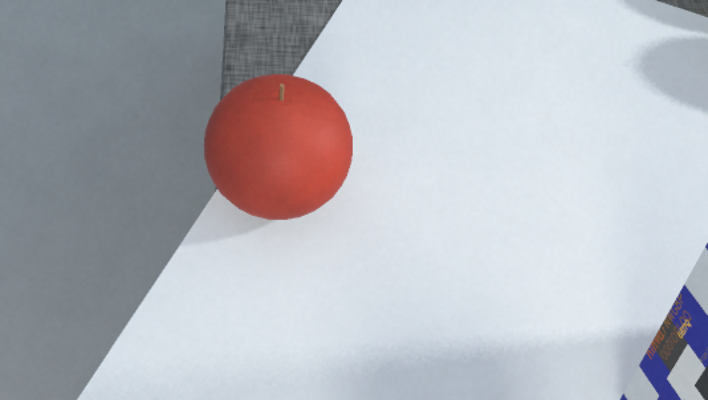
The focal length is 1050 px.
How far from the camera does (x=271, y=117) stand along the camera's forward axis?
0.559 metres

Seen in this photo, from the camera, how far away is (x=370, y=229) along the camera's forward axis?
0.612 meters

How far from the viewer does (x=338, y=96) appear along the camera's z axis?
0.680 m

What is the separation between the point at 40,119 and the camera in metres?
1.545

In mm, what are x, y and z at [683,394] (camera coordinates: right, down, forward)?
(156, 92, 491)

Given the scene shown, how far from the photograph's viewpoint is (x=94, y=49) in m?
1.646

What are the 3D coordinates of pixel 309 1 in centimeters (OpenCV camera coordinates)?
(-3.1, -14.0, 73.9)

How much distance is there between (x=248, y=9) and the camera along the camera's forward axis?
2.387 ft

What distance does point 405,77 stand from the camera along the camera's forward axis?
696mm

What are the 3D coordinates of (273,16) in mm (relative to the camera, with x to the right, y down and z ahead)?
(-55, -127, 725)

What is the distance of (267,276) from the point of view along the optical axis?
1.921ft

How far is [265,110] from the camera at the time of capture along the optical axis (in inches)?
22.09
